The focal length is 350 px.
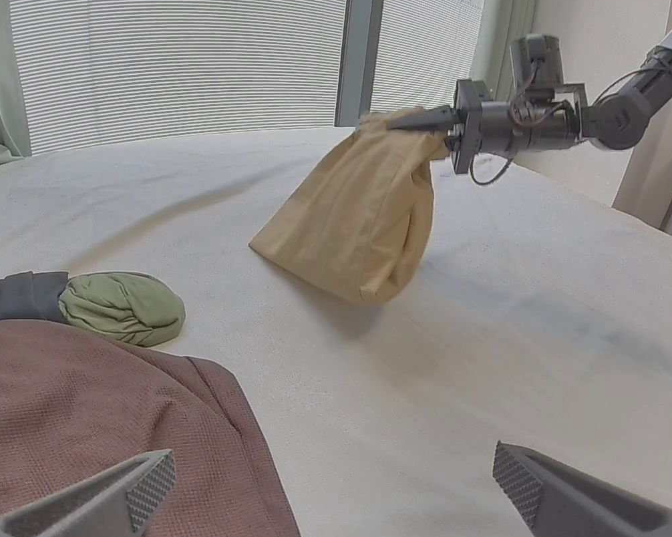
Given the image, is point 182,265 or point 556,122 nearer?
point 556,122

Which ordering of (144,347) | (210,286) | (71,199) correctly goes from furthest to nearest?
(71,199) > (210,286) > (144,347)

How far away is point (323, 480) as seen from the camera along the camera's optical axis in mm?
224

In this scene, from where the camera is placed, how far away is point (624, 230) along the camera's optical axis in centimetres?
76.7

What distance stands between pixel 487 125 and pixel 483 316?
8.86 inches

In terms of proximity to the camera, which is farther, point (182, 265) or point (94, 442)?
point (182, 265)

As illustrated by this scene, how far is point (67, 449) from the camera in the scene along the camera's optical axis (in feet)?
0.530

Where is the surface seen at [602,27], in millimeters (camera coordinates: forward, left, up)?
(1341, -1421, 1292)

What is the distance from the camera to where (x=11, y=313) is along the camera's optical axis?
0.773 ft

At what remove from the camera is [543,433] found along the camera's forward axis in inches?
10.59

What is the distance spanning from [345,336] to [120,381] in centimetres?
21.5

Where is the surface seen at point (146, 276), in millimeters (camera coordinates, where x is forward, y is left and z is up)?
(347, 206, -8)

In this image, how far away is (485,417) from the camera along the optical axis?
28.3cm

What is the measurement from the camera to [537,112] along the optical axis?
332mm

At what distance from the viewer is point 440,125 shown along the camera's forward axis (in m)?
0.363

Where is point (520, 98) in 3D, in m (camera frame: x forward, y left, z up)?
(0.326, -0.199, 0.184)

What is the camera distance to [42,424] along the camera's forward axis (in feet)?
0.548

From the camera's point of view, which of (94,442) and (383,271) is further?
(383,271)

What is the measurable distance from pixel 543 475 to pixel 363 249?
286mm

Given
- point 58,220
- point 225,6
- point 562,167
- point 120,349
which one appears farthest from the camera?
point 562,167

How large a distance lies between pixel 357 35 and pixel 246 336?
58.15 inches

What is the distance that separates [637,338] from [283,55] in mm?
1444

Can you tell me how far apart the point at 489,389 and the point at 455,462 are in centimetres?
9.6
